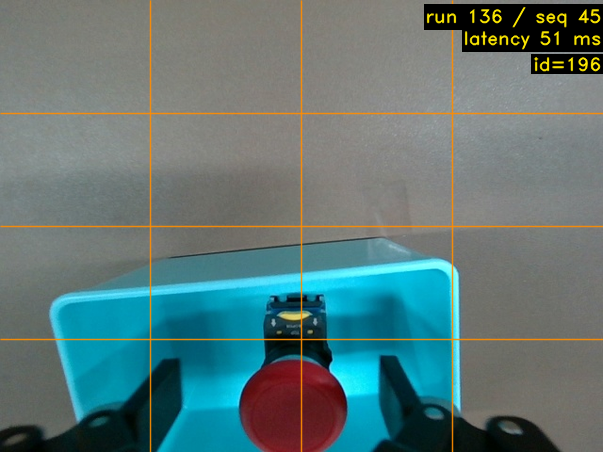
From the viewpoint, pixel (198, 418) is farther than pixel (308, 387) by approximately eight centimetres.
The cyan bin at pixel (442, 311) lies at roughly fourteen centimetres from the camera.
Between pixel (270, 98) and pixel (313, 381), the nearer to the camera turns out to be pixel (313, 381).
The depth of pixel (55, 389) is twenty-one centimetres.
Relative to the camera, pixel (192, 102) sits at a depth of eighteen centimetres.
